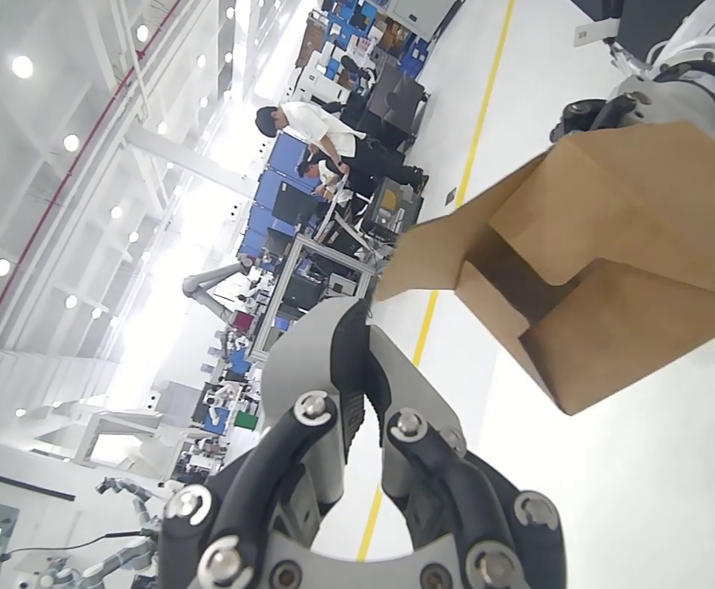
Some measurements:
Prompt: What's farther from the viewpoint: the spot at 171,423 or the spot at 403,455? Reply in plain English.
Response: The spot at 171,423 is the more distant one.

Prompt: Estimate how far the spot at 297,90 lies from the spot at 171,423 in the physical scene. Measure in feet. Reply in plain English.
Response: The distance is about 21.9 feet.

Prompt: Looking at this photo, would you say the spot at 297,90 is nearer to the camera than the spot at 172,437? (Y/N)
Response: Y

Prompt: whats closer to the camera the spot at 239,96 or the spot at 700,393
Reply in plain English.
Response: The spot at 700,393, I think.

